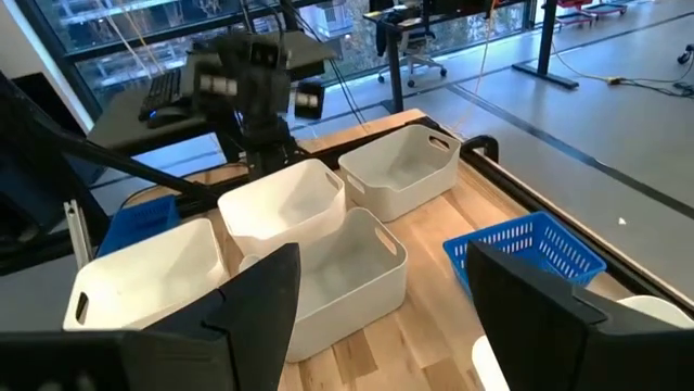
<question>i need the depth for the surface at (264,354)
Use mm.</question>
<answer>It's 73 mm away.</answer>
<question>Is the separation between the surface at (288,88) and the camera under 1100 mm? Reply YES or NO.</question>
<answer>YES</answer>
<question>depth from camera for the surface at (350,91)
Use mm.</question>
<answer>Depth: 3453 mm.</answer>
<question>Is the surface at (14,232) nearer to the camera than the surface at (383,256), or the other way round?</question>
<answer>The surface at (383,256) is in front.</answer>
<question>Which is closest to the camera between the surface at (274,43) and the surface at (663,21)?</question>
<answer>Going with the surface at (274,43).</answer>
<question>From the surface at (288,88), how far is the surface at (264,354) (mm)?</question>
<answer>That's roughly 485 mm.</answer>
